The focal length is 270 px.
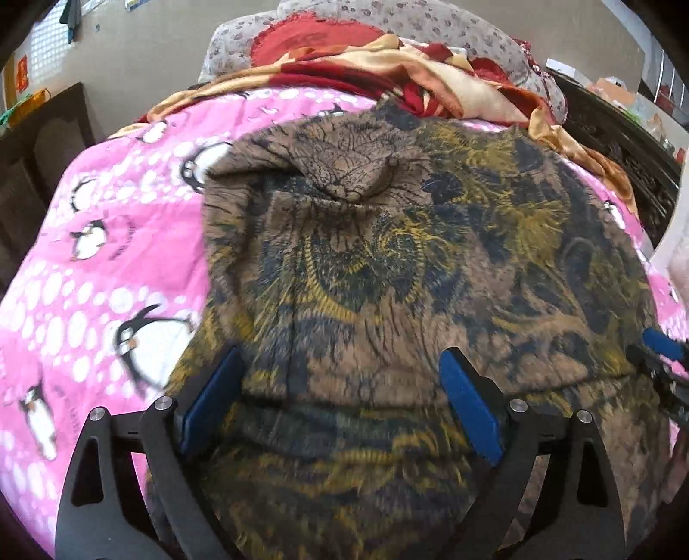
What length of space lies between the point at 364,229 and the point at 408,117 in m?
0.12

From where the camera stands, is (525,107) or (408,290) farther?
(525,107)

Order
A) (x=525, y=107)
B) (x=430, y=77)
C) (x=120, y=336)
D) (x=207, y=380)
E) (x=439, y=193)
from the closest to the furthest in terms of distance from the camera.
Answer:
1. (x=207, y=380)
2. (x=120, y=336)
3. (x=439, y=193)
4. (x=430, y=77)
5. (x=525, y=107)

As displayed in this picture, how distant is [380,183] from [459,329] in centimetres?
9.8

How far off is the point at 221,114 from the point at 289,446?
0.849 ft

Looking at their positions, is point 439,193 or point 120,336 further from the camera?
point 439,193

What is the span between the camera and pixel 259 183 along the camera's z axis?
153 millimetres

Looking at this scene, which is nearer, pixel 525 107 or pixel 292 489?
pixel 292 489

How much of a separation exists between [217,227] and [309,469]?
0.431ft

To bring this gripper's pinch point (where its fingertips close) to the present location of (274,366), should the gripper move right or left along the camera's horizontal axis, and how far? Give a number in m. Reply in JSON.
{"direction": "left", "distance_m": 0.028}

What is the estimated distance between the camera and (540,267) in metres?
0.14

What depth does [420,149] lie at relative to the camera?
0.17 meters

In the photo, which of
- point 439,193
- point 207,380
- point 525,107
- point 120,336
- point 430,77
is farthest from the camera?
point 525,107

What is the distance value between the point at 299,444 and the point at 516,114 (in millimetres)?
437

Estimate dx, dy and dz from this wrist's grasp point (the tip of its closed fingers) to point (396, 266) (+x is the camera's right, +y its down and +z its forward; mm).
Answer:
(30, -43, 9)

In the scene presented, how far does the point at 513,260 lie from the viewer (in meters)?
0.14

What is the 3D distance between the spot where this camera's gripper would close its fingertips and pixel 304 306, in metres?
0.03

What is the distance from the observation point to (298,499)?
80mm

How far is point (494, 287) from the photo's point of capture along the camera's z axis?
133 millimetres

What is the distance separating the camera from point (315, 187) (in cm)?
14.9

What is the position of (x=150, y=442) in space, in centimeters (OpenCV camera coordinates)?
(-5.3, 4.4, 4.9)

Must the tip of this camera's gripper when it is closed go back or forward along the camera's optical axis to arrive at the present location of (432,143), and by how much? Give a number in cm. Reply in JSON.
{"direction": "forward", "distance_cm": 3.9}

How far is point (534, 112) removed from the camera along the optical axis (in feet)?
0.84

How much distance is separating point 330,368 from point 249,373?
0.04 meters

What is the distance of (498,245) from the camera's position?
5.72 inches

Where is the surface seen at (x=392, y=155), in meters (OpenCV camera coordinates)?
(0.035, -0.085, 0.161)

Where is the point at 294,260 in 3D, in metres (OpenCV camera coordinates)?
(-0.024, -0.011, 0.133)
